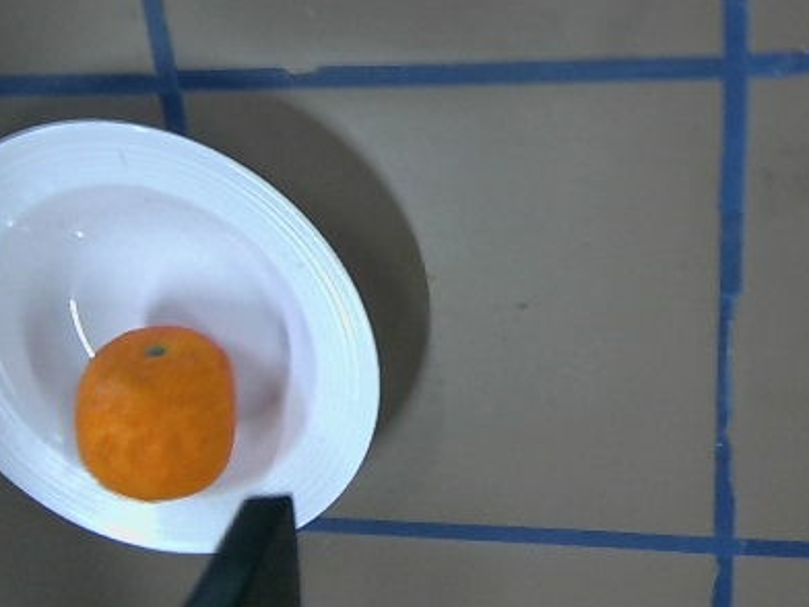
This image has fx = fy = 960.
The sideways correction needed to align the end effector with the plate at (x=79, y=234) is 210 mm left.
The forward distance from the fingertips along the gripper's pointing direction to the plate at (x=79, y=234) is 279 mm.
